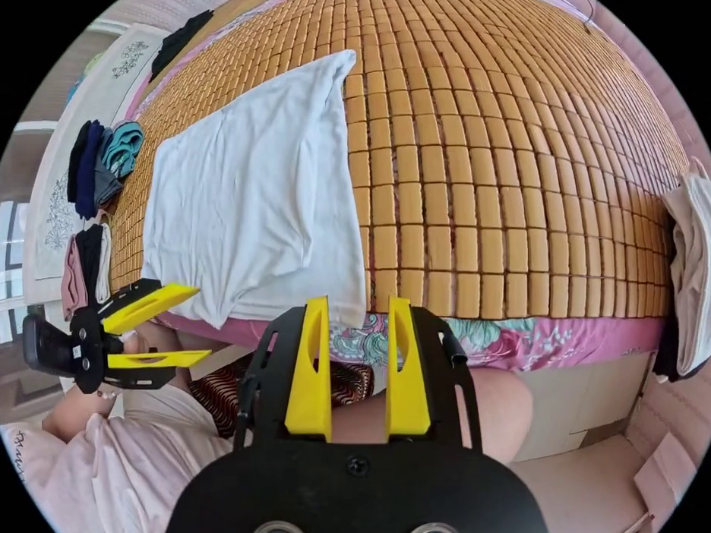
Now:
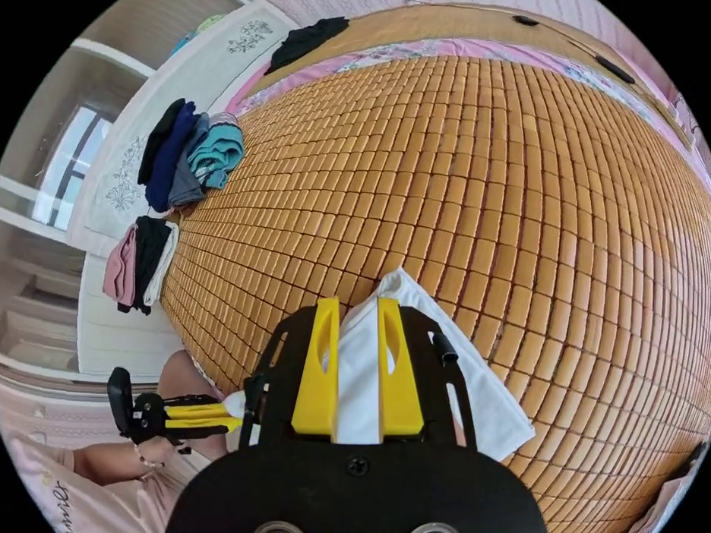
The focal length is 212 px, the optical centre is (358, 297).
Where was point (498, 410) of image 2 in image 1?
[322, 127]
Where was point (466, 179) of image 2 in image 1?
[279, 53]
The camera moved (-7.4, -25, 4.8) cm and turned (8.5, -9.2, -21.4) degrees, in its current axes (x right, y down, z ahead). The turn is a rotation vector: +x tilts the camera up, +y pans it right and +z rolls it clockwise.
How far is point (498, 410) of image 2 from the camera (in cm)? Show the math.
Match in image 1: (322, 127)
Lens distortion: too large to triangulate
Estimated depth ≈ 15.5 cm
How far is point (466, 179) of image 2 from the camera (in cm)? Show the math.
Match in image 1: (279, 53)
Lens distortion: too large to triangulate
Estimated depth ≈ 21.5 cm
